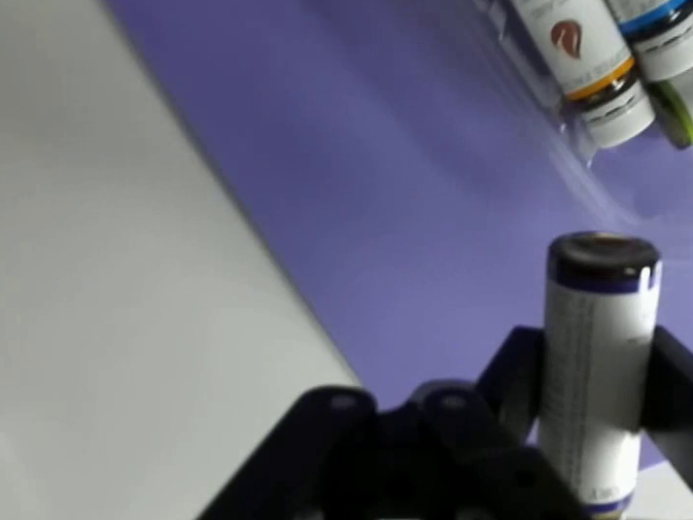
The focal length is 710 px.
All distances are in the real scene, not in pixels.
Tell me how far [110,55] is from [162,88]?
0.062ft

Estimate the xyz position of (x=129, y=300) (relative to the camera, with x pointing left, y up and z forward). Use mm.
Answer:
(82, -16, 290)

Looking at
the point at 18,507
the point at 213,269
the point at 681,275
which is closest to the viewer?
the point at 681,275

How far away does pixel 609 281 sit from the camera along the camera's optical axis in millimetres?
138

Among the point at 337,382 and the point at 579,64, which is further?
the point at 337,382

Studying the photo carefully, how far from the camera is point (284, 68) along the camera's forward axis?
24.9cm

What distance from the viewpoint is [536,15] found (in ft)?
0.693

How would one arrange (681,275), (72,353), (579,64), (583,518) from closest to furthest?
(583,518) < (579,64) < (681,275) < (72,353)

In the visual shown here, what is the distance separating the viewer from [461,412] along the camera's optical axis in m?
0.118

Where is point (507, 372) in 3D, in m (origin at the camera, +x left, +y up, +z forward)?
(-0.033, -0.023, 0.141)

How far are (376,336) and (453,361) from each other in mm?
32

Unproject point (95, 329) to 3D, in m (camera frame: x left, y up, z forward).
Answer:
(0.096, -0.027, 0.297)

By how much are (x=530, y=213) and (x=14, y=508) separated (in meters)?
0.260

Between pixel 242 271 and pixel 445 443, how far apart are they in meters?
0.180

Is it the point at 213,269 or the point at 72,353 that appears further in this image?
the point at 72,353

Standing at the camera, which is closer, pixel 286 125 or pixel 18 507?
pixel 286 125

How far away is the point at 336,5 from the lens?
23.9cm

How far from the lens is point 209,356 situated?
0.295 metres

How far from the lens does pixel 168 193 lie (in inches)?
10.70

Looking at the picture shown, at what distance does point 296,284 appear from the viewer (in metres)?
0.278

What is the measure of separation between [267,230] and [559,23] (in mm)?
126

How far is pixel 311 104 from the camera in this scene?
0.252 m

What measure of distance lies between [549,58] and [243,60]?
102 millimetres
